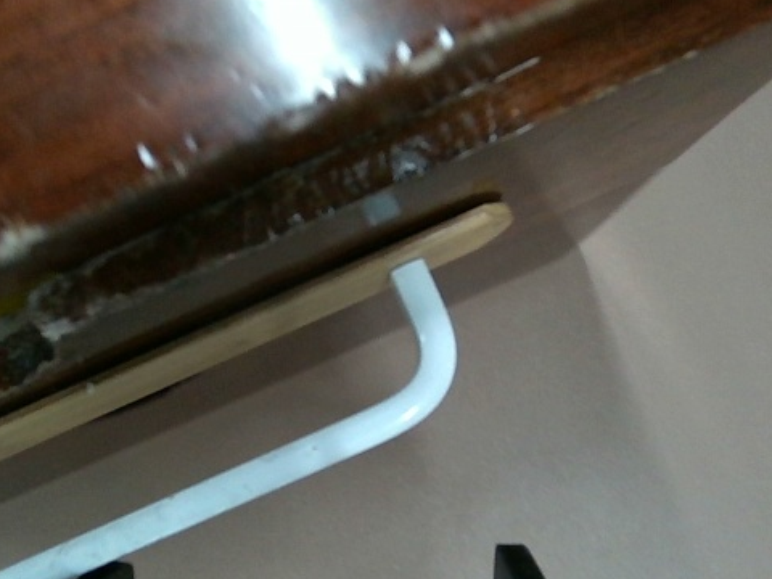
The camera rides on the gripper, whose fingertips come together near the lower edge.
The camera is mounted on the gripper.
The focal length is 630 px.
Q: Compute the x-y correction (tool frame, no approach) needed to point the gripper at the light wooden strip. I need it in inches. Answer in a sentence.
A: Move 1.8 in to the left and 2.1 in up.
